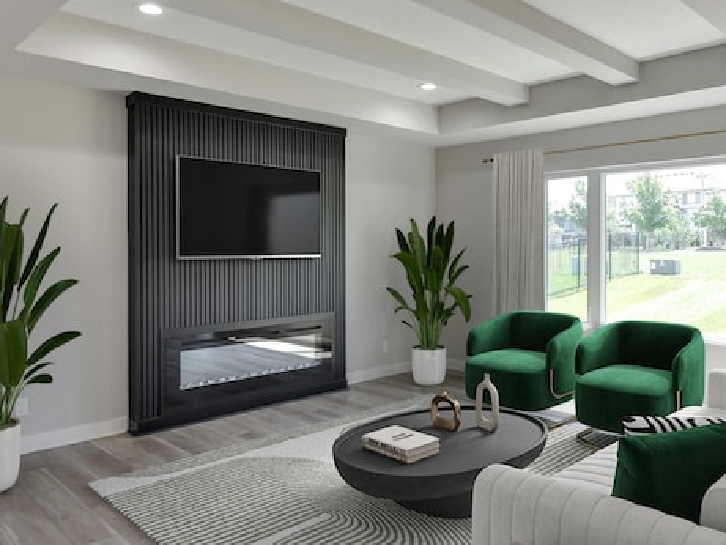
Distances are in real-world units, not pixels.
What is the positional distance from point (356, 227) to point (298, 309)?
105 cm

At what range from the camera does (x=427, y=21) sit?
3.46m

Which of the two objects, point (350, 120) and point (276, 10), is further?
point (350, 120)

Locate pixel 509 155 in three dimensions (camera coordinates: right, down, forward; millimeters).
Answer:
(1401, -1120, 5608)

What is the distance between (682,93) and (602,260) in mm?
1676

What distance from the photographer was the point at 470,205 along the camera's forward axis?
241 inches

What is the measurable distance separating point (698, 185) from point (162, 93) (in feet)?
13.3

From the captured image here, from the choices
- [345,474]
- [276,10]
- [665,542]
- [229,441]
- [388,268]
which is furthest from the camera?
[388,268]

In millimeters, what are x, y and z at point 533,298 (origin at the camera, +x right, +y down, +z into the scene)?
(1579, 240, 5465)

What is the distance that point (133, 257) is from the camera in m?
4.31

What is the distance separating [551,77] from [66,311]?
387cm

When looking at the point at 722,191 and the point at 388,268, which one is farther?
the point at 388,268

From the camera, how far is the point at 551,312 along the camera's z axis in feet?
16.8

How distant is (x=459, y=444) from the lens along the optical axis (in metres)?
2.92

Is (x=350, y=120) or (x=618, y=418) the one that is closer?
(x=618, y=418)

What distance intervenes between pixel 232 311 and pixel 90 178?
54.0 inches

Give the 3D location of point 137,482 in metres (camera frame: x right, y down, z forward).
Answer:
(-1.21, 1.14, 3.43)

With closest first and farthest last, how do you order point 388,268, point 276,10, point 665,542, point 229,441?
point 665,542 → point 276,10 → point 229,441 → point 388,268

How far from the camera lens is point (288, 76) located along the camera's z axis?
4.57m

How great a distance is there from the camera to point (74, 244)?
414cm

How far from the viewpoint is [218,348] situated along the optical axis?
4748mm

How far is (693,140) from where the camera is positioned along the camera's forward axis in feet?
14.6

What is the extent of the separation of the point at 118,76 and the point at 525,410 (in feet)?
11.5
